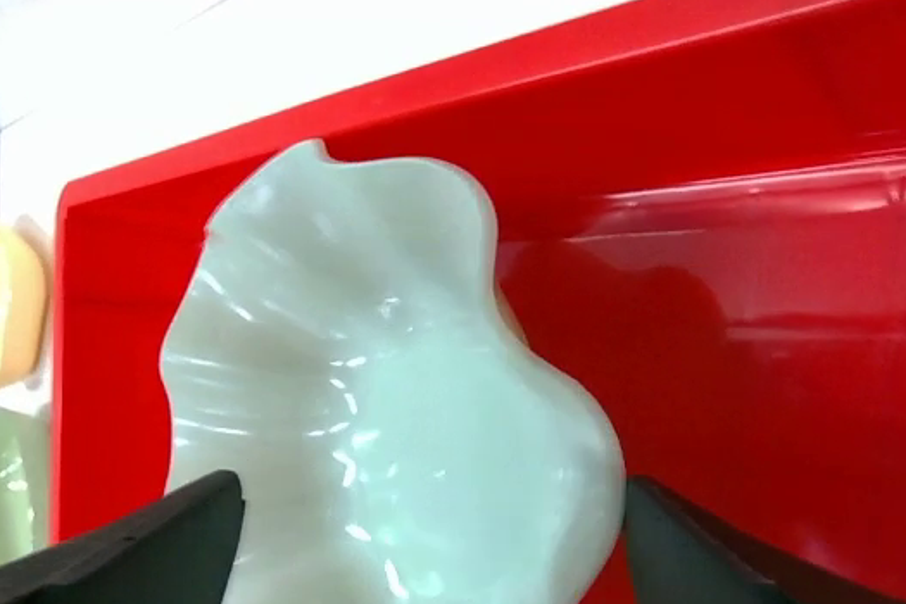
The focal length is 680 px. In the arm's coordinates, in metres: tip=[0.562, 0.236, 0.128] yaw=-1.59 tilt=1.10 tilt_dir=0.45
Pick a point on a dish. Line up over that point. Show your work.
Dish: pixel (434, 478)
Going straight down, the gripper lands at: (636, 469)
Gap right in the picture: about -0.048 m
Gap up in the picture: about -0.003 m
Picture right, in the arm's axes = (cos(yaw), sin(yaw)) = (cos(-1.59), sin(-1.59)) = (-0.019, -1.000)
Picture up, in the arm's axes = (-sin(yaw), cos(yaw)) = (1.000, -0.019)
Move = gap right * picture right + gap up * picture up = -0.048 * (-0.019, -1.000) + (-0.003) * (1.000, -0.019) = (-0.002, 0.048) m
New position = tip + move = (0.562, 0.236) + (-0.002, 0.048) = (0.560, 0.284) m
Length of the move = sqrt((-0.002)^2 + 0.048^2) = 0.048 m
Lined up before the move (within 0.02 m)? 0.048 >= 0.02, so no
